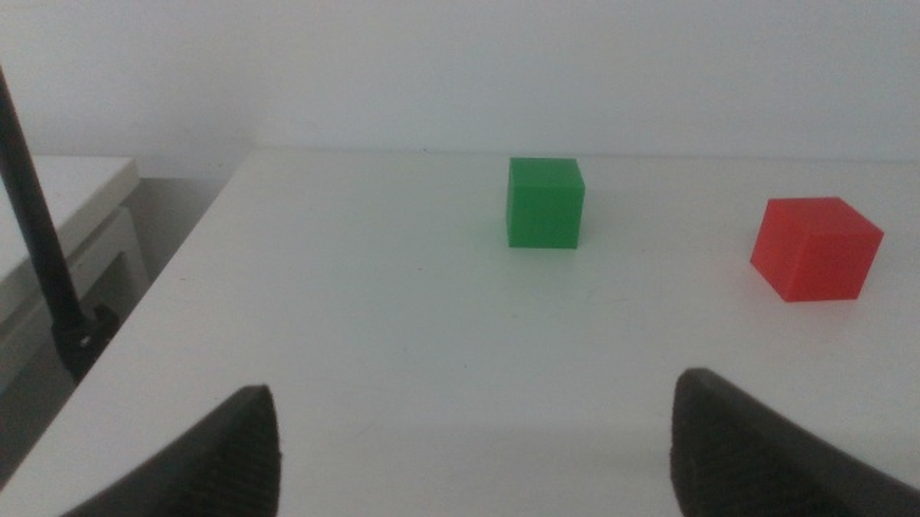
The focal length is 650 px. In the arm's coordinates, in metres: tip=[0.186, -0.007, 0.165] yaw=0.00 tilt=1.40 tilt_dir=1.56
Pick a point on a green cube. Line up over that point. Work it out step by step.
Green cube: pixel (545, 203)
Spot straight below the gripper: below the image
Error right in the image ≈ 0.064 m
Error up in the image ≈ 0.341 m
Image right, in the arm's axes = (cos(yaw), sin(yaw)) = (cos(0.00), sin(0.00)) = (1.000, 0.000)
Image up, in the arm's axes = (-sin(yaw), cos(yaw)) = (0.000, 1.000)
Move = error right × image right + error up × image up = 0.064 × (1.000, 0.000) + 0.341 × (0.000, 1.000) = (0.064, 0.341) m
New position = tip + move = (0.186, -0.007) + (0.064, 0.341) = (0.250, 0.334) m
Length of the move = √(0.064² + 0.341²) = 0.347 m
Lined up before moving (within 0.02 m)? 0.347 ≥ 0.02, so no
